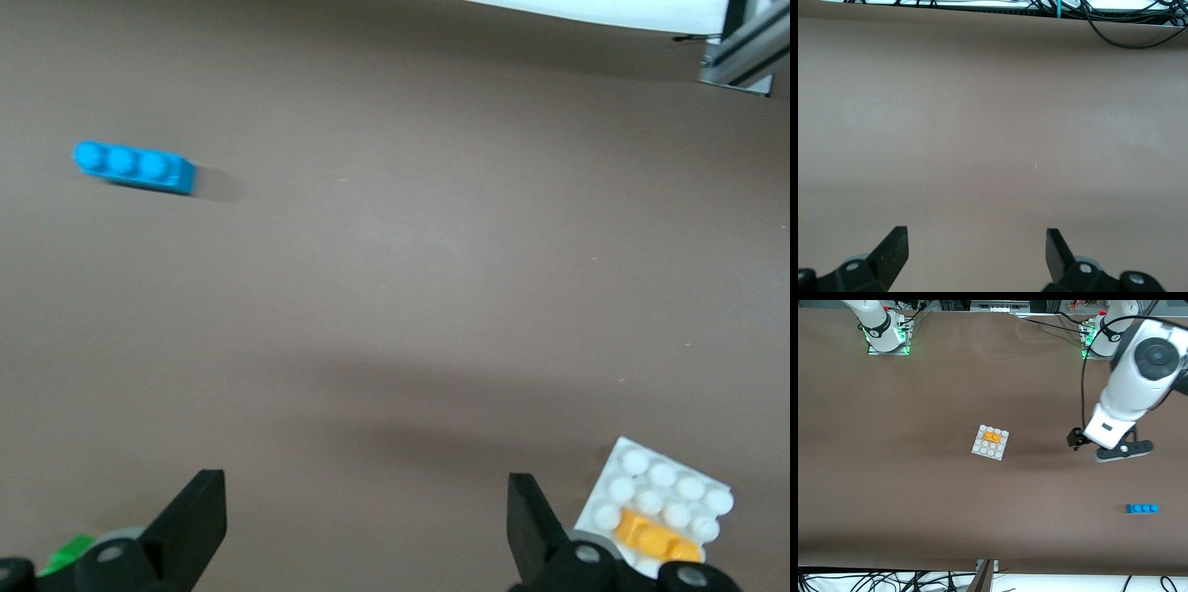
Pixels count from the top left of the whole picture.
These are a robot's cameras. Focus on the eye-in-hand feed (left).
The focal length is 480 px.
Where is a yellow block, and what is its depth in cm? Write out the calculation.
Location: (655, 532)
Edge pixels: (652, 555), (666, 527)
Size in pixels = sqrt((666 - 652)^2 + (555 - 527)^2) = 31 px
Actual size: about 3.1 cm
Depth = focal length * actual size / size in pixels = 480 * 3.1 / 31 = 48.0 cm
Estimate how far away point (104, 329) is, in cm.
51.1
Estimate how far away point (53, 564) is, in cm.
47.3
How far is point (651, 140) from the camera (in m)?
0.493
